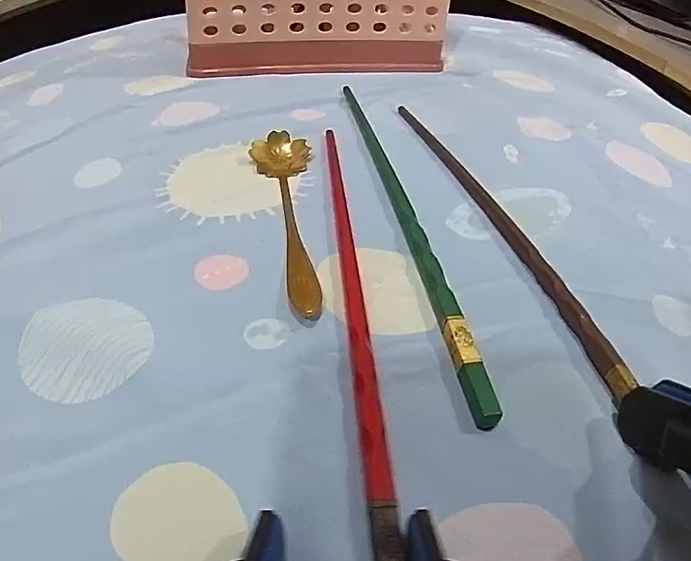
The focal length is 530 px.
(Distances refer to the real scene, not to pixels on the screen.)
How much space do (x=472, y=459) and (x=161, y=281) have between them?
0.12 metres

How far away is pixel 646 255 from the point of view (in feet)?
0.72

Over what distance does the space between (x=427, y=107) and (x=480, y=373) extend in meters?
0.21

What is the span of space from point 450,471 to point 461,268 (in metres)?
0.09

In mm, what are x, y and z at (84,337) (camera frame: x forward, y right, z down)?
(162, -88, 16)

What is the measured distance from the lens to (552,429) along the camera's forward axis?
146mm

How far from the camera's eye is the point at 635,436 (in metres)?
0.14

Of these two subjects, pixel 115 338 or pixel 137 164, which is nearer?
pixel 115 338

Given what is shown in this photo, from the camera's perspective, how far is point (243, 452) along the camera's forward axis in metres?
0.14

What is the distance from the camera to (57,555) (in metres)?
0.11

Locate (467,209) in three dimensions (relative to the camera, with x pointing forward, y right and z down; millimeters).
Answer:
(229, 53, -33)

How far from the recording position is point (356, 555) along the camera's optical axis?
0.378ft

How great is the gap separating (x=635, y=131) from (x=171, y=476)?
37.1 centimetres

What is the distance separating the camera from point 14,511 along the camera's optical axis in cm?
11.4

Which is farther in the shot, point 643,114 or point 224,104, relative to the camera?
point 643,114

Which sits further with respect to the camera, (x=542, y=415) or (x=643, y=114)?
(x=643, y=114)

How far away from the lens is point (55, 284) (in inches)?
7.09
